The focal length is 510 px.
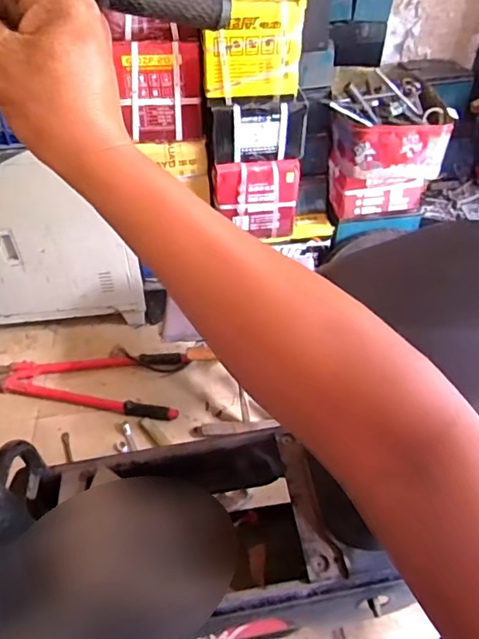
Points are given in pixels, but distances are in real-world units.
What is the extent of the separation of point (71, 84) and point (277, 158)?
925mm

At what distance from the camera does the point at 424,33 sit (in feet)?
5.015

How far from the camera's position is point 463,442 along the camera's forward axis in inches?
10.51

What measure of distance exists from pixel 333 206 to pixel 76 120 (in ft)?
3.603

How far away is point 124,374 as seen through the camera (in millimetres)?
1361

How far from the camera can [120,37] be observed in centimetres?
100.2

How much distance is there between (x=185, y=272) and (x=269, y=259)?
0.051m

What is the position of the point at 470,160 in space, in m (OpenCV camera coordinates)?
(0.754, -0.520, 1.652)

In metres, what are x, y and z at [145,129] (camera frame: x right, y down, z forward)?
(-0.207, -0.420, 1.109)

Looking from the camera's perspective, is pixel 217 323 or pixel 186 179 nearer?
pixel 217 323

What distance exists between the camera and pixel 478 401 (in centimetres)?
51.7

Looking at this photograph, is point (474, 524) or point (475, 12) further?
point (475, 12)

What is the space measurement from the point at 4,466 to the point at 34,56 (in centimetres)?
56.2

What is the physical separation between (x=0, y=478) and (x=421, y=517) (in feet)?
1.852

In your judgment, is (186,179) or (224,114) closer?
(224,114)

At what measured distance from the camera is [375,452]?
0.282 metres

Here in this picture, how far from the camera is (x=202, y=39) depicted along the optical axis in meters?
0.983

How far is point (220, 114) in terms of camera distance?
1066 millimetres

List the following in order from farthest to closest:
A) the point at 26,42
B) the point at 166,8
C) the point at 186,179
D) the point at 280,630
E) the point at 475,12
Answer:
the point at 475,12 → the point at 186,179 → the point at 280,630 → the point at 166,8 → the point at 26,42

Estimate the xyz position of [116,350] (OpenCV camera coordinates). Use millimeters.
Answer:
(-336, 82, 1397)

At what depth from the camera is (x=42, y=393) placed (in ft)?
4.313

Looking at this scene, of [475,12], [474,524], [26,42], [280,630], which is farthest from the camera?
[475,12]

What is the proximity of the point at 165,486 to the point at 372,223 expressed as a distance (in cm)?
84.3
